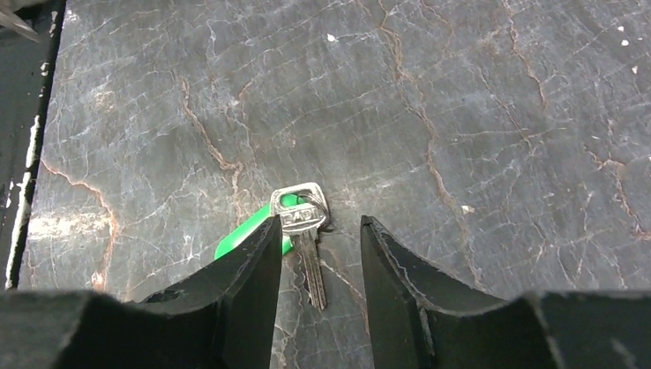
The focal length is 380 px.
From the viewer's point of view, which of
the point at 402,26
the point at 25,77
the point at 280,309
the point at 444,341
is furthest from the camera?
the point at 25,77

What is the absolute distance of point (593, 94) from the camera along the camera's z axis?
0.534 feet

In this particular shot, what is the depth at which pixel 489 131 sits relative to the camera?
166 millimetres

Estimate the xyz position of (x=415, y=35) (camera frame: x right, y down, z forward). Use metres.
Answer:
(0.044, -0.072, 0.184)

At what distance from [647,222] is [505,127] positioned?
6.3 centimetres

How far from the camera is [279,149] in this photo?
179 mm

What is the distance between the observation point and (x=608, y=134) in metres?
0.157

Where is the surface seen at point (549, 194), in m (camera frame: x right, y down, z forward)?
(0.092, 0.004, 0.155)

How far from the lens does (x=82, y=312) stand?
0.107 feet

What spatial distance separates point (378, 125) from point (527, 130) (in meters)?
0.063

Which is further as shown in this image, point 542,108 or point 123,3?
point 123,3

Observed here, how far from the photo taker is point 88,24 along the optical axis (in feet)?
0.723

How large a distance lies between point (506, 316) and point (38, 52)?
0.275 m

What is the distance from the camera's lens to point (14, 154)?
0.664 ft

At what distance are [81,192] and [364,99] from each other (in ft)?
0.487

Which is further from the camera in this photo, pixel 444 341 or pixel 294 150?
pixel 294 150

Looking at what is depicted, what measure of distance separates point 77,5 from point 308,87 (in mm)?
158

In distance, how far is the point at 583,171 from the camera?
0.155 meters

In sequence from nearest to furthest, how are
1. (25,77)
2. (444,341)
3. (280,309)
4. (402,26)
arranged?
(444,341) < (280,309) < (402,26) < (25,77)

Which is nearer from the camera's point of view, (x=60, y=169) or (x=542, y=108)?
(x=542, y=108)

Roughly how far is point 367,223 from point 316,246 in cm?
3.7

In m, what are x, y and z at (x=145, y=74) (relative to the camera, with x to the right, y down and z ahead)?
(-0.097, -0.059, 0.204)

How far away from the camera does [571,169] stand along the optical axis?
0.512ft
